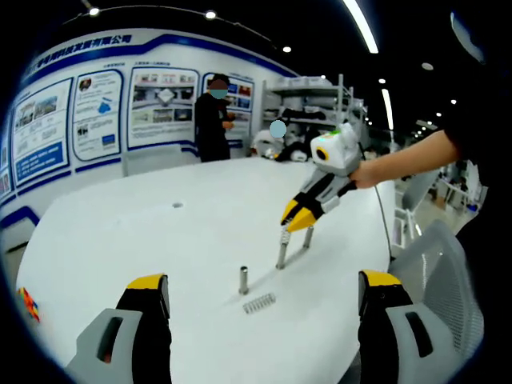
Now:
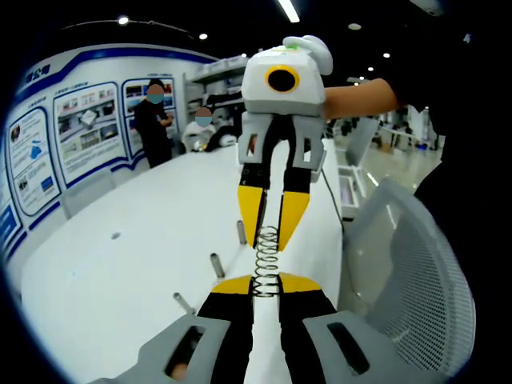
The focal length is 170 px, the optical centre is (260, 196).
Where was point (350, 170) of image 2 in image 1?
[404, 214]
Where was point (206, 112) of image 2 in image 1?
[280, 124]
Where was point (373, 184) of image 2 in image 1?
[417, 234]
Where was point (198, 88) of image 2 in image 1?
[275, 98]
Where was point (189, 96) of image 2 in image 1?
[266, 104]
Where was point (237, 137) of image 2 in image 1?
[307, 155]
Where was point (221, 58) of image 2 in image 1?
[301, 74]
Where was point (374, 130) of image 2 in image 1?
[432, 181]
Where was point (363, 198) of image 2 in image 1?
[411, 239]
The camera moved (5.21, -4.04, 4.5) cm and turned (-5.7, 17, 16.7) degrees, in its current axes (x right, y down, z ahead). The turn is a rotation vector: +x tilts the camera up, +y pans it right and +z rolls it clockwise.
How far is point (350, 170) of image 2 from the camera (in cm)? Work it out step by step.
Same point in image 1: (404, 214)
Lens distortion: too large to triangulate
Estimated depth ≈ 86.6 cm
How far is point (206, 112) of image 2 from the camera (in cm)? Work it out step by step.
Same point in image 1: (280, 124)
Lens distortion: too large to triangulate
Estimated depth ≈ 245.7 cm
